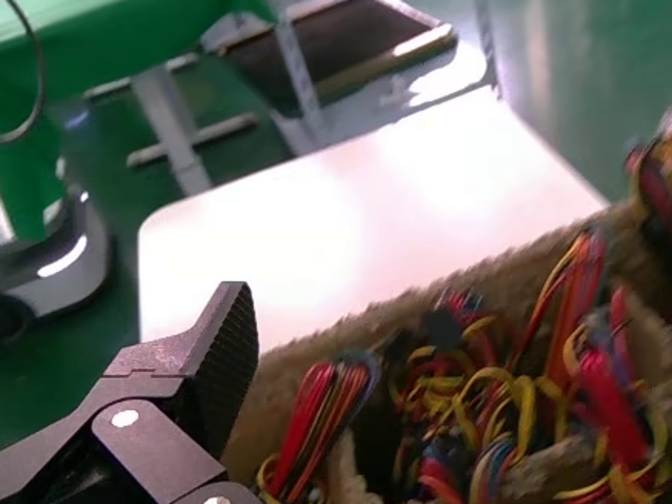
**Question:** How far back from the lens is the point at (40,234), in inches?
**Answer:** The camera is 57.2 in from the point at (40,234).

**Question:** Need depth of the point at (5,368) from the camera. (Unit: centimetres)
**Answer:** The camera is 206.7 cm from the point at (5,368).

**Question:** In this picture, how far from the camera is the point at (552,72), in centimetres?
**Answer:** It's roughly 215.5 cm from the lens.

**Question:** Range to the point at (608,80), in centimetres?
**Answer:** Around 203.3 cm.

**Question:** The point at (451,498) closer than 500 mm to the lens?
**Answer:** Yes.

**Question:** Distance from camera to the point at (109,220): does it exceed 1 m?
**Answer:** Yes.

